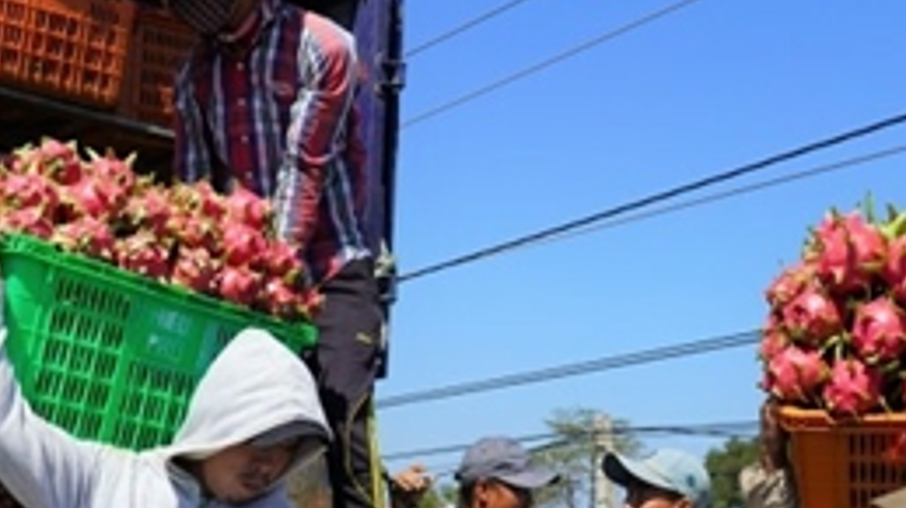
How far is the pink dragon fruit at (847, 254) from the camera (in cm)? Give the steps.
Edge pixels: (847, 213), (847, 297)
True size ≈ 16.8 cm
Size in the image = 297 - 213 = 84 px
Focal length ≈ 1640 px
Depth = focal length × true size / size in the image = 1640 × 16.8 / 84 = 328.0 cm
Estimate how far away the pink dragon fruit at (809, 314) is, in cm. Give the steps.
Edge pixels: (783, 317), (842, 317)
True size ≈ 11.9 cm
Size in the image = 842 - 783 = 59 px
Depth = focal length × true size / size in the image = 1640 × 11.9 / 59 = 330.8 cm
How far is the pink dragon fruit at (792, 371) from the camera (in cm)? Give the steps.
Edge pixels: (764, 374), (829, 374)
True size ≈ 12.9 cm
Size in the image = 829 - 764 = 65 px
Depth = focal length × true size / size in the image = 1640 × 12.9 / 65 = 325.5 cm
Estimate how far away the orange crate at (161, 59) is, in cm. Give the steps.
Edge pixels: (168, 10), (142, 122)
True size ≈ 31.3 cm
Size in the image = √((168 - 142)² + (122 - 10)²) = 115 px
Depth = focal length × true size / size in the image = 1640 × 31.3 / 115 = 446.4 cm
